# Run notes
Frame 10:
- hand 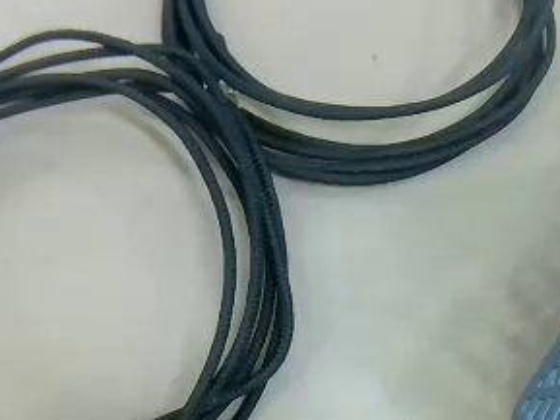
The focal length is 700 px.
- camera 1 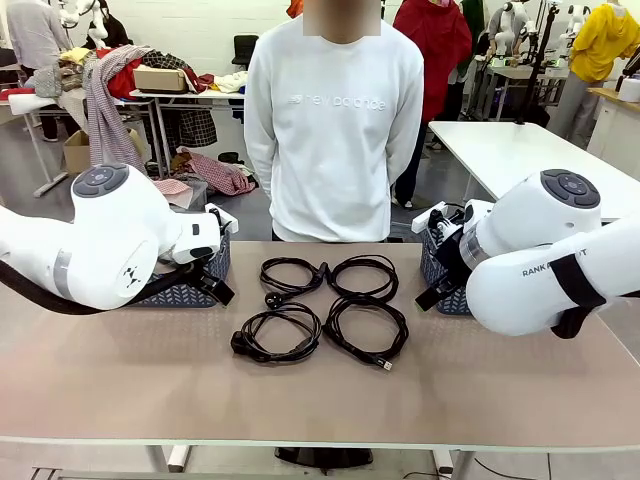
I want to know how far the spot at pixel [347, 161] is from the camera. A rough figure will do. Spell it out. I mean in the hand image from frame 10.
twenty-six centimetres
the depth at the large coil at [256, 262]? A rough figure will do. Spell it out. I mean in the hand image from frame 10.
twenty-four centimetres
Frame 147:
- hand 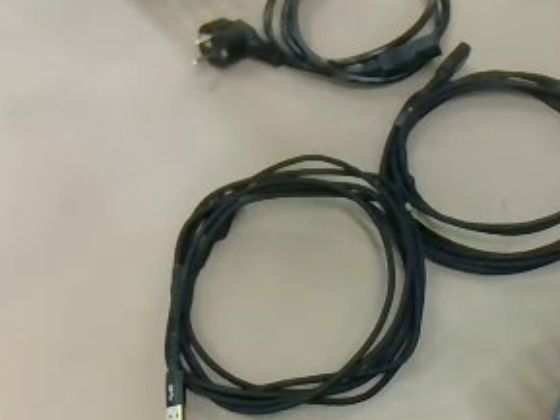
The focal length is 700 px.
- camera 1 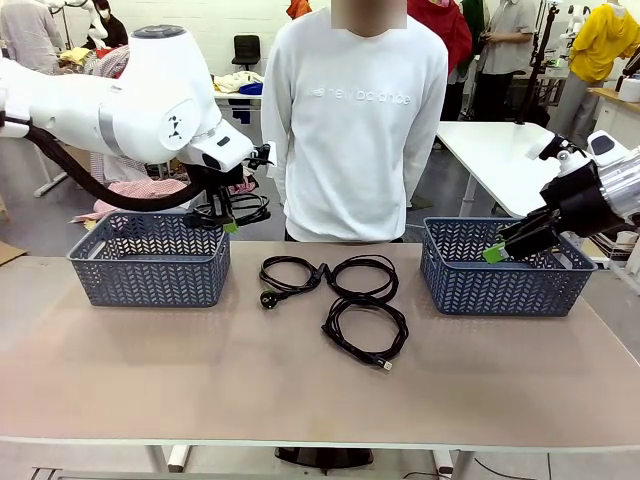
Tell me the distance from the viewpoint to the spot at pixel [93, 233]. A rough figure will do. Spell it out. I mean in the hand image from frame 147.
fifty centimetres
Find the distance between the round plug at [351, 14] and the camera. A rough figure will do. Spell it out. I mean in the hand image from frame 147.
fifty-seven centimetres
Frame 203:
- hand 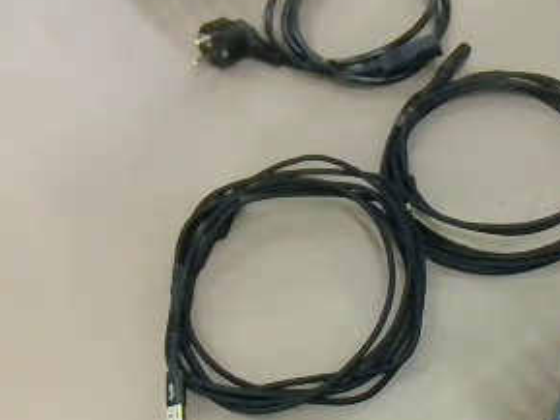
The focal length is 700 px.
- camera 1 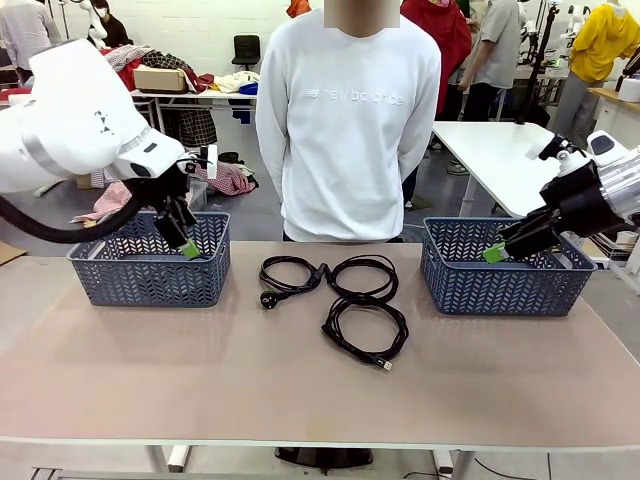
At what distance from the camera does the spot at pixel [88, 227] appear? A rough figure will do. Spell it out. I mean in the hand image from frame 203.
fifty centimetres
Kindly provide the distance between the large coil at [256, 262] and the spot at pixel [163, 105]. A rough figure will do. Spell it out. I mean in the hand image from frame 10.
seven centimetres
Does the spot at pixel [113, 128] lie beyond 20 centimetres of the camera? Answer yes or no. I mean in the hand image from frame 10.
yes
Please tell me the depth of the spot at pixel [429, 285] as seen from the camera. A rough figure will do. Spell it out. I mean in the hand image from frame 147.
forty-three centimetres
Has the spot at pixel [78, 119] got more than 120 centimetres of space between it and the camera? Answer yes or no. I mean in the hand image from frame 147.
no
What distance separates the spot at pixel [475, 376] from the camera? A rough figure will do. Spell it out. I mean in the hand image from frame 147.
forty centimetres
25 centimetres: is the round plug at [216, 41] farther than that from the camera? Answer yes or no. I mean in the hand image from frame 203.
yes
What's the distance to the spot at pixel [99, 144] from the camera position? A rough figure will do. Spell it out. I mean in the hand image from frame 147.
fifty-four centimetres
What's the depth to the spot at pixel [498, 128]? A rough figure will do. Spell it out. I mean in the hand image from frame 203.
forty-nine centimetres
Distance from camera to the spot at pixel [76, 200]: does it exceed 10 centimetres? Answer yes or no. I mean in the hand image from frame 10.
yes
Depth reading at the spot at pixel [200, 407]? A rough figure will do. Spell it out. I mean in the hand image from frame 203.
forty-one centimetres
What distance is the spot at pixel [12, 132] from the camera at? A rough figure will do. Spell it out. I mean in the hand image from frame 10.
twenty-seven centimetres
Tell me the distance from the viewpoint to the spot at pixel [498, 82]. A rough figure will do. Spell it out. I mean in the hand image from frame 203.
forty-nine centimetres
